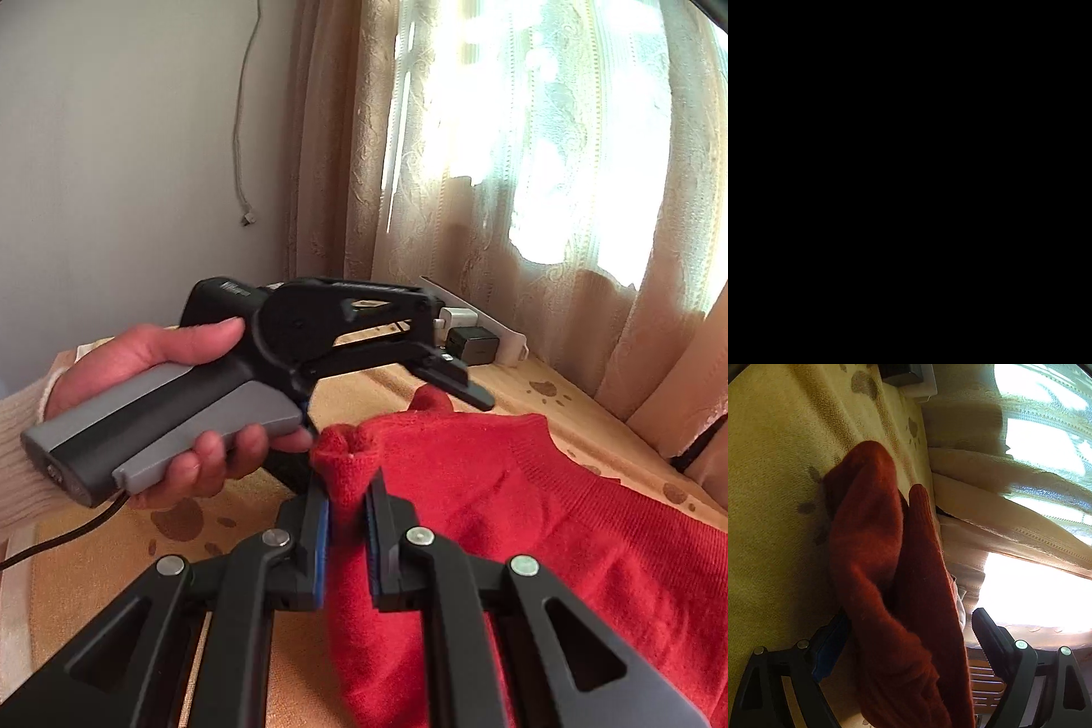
The distance between the lens and the red sweater at (548, 515) is 8 inches.
The distance of the spot at (513, 228) from the red sweater at (548, 515) is about 16 inches.
Between the spot at (441, 517) and the bed at (564, 393), the greater distance from the camera belongs to the bed at (564, 393).
In terms of distance to the camera, between the white power strip at (498, 331) and the spot at (313, 546) the larger belongs to the white power strip at (498, 331).
The camera is separated from the curtains at (548, 168) by 14 inches.
